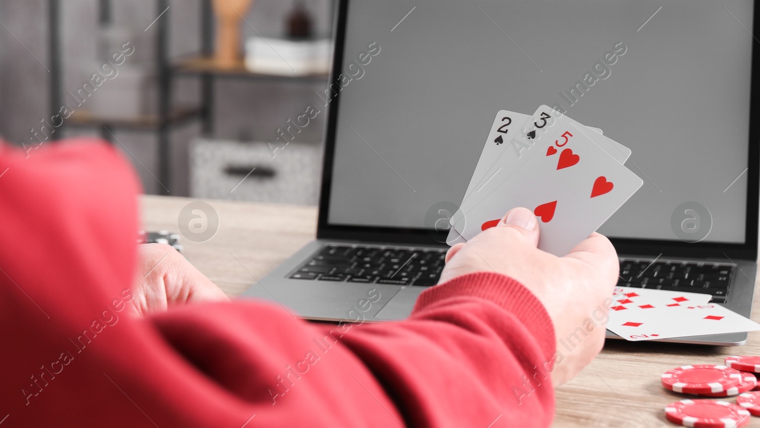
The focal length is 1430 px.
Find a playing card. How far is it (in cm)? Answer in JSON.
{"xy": [558, 189], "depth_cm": 69.9}
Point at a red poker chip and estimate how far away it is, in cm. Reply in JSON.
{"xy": [707, 380], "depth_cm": 66.3}
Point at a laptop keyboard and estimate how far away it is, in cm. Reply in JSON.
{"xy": [433, 269], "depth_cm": 81.7}
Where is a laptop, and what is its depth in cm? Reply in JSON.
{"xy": [532, 61], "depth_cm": 87.9}
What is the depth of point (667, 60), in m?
0.86
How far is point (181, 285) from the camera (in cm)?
69.8
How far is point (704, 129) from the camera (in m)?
0.85
